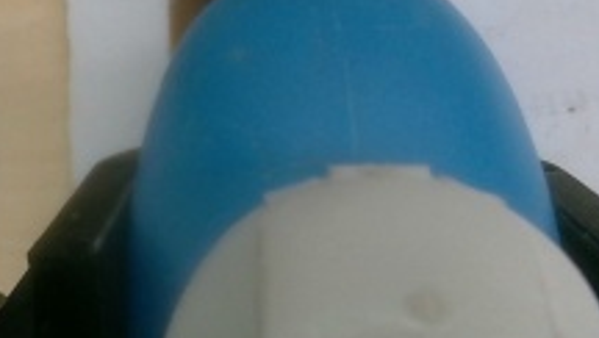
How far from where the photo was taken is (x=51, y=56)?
47.4 centimetres

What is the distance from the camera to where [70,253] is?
0.239ft

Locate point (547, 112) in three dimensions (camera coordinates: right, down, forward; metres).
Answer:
(0.175, -0.040, 0.437)

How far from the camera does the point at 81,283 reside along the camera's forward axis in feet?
0.241

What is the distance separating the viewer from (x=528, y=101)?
0.438m

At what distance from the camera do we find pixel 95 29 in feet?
1.519

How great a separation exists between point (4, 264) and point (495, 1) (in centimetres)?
42.5

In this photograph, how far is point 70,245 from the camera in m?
0.073

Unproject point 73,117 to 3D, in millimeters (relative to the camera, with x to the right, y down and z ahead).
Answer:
(-177, -40, 460)

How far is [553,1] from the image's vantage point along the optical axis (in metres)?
0.444

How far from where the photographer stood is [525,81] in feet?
1.443
